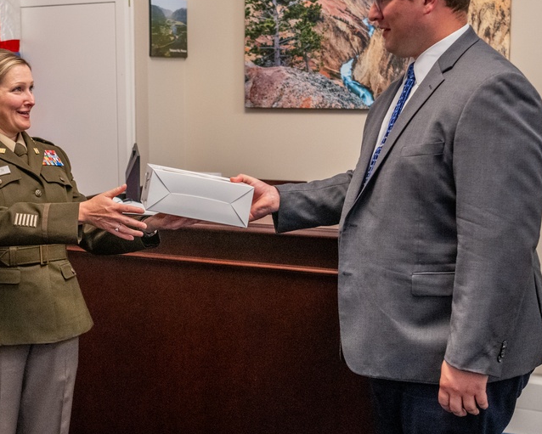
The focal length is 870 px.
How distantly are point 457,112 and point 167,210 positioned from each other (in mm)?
707

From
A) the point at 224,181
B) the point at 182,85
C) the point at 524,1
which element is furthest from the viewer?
the point at 182,85

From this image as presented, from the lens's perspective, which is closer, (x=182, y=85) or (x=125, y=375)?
(x=125, y=375)

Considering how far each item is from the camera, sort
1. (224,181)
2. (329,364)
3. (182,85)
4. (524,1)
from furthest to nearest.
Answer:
(182,85) > (524,1) > (329,364) > (224,181)

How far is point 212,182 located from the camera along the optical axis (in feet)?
6.59

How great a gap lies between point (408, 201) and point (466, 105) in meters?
0.22

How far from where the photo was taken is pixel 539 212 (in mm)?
1672

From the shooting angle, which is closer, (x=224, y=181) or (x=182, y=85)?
(x=224, y=181)

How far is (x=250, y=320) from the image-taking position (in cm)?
252

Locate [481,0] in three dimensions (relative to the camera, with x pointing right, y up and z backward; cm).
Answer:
(86, 89, -368)

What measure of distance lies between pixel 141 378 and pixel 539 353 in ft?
4.35

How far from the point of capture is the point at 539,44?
11.9 ft

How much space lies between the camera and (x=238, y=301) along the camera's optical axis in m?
2.53

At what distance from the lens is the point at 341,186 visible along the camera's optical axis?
2154 millimetres

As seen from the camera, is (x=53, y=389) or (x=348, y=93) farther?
(x=348, y=93)

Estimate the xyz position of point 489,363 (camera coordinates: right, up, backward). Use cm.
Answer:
(41, -27, -165)

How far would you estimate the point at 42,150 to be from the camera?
7.56ft

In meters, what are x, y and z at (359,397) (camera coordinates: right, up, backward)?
(0.24, -0.50, -2.41)

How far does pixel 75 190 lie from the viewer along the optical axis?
2.37m

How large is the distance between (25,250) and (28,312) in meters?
0.16

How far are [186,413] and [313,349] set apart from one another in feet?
1.58

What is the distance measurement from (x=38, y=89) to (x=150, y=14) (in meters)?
0.65

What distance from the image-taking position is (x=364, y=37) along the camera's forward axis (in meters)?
3.95
